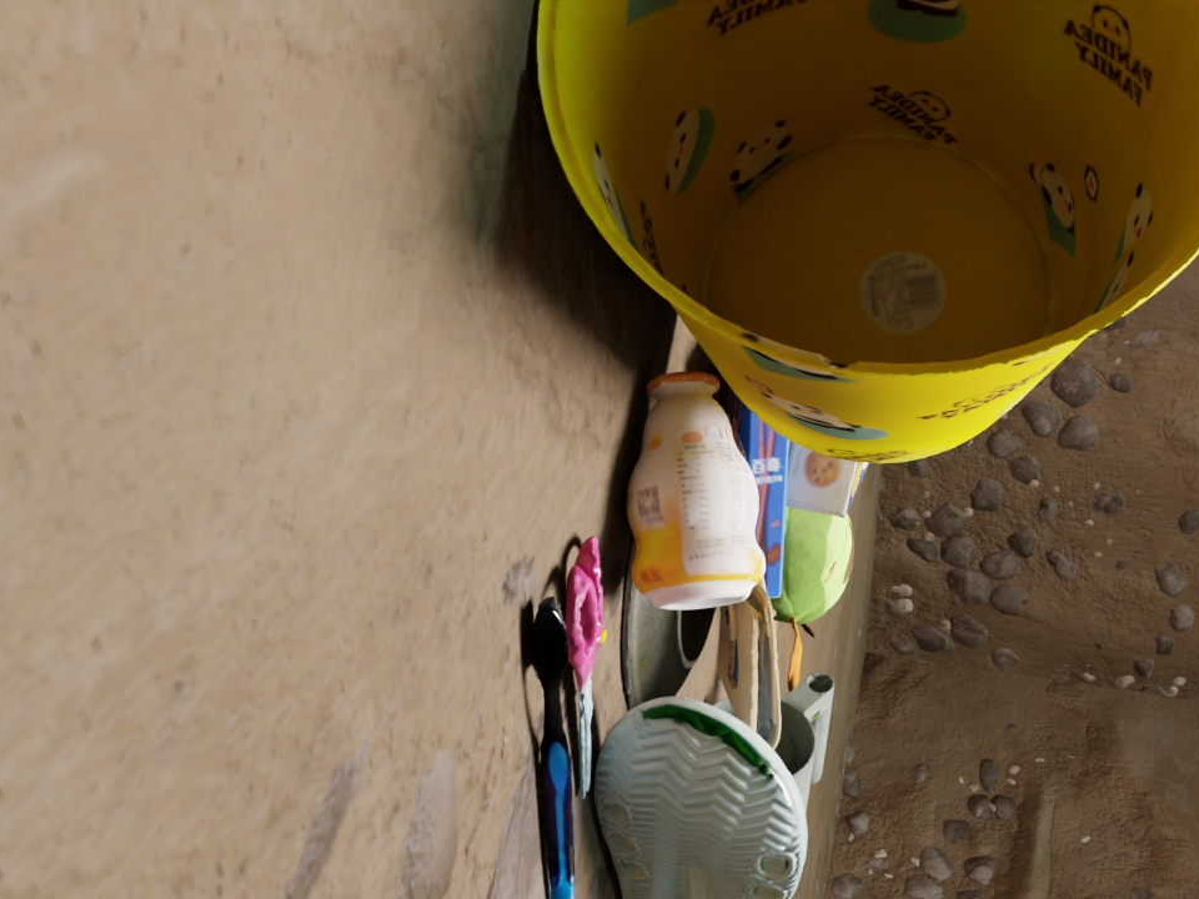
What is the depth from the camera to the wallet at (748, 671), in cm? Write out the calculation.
Edge pixels: (757, 582), (772, 745)
True size across the line of sight ≈ 9.1 cm
Apparent size = √((772 − 757)² + (745 − 582)²) = 164 px
Focal length ≈ 1150 px
Depth = focal length × true size / apparent size = 1150 × 9.1 / 164 = 63.8 cm
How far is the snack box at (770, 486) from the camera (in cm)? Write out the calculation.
Edge pixels: (725, 384), (777, 599)
True size across the line of sight ≈ 13.4 cm
Apparent size = √((777 − 725)² + (599 − 384)²) = 221 px
Depth = focal length × true size / apparent size = 1150 × 13.4 / 221 = 69.7 cm
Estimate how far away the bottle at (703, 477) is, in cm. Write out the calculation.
Edge pixels: (685, 372), (697, 610)
True size across the line of sight ≈ 11.2 cm
Apparent size = √((697 − 685)² + (610 − 372)²) = 238 px
Depth = focal length × true size / apparent size = 1150 × 11.2 / 238 = 54.1 cm
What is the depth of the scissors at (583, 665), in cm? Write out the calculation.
Edge pixels: (579, 544), (589, 790)
True size across the line of sight ≈ 10.4 cm
Apparent size = √((589 − 579)² + (790 − 544)²) = 246 px
Depth = focal length × true size / apparent size = 1150 × 10.4 / 246 = 48.6 cm
